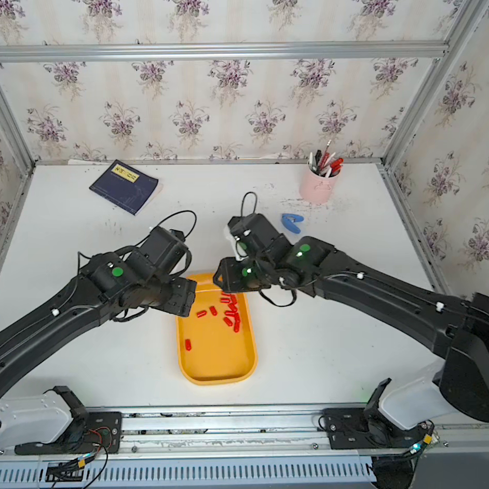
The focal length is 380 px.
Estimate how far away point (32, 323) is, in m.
0.46
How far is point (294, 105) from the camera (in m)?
1.13
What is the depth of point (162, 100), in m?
1.10
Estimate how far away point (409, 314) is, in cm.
47.2
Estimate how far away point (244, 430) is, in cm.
76.5
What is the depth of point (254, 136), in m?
1.21
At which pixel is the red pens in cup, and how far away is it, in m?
(324, 162), 1.086 m
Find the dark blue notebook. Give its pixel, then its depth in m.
(133, 189), 1.143 m
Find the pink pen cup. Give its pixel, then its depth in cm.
(314, 190), 106.7 cm
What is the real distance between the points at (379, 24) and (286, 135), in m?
0.39
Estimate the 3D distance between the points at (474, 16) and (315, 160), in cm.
48.5
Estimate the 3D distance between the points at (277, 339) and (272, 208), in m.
0.39
